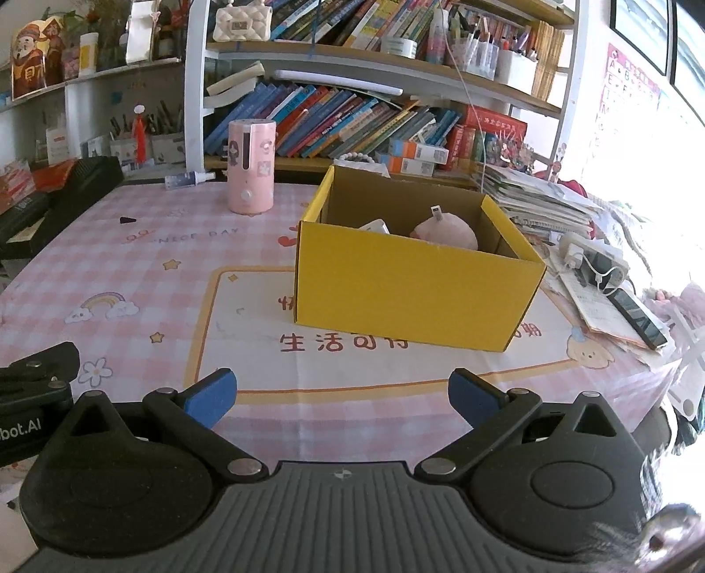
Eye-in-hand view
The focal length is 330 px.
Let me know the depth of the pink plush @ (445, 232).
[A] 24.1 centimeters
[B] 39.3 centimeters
[B]

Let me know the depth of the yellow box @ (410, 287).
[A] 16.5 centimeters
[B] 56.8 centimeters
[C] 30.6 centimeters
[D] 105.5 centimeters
[C]

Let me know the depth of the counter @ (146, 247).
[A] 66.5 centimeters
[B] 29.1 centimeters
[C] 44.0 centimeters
[C]

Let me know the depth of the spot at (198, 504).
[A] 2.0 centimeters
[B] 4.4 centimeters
[B]

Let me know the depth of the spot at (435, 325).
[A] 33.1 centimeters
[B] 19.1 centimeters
[A]

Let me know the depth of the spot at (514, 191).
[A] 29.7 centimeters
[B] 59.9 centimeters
[B]

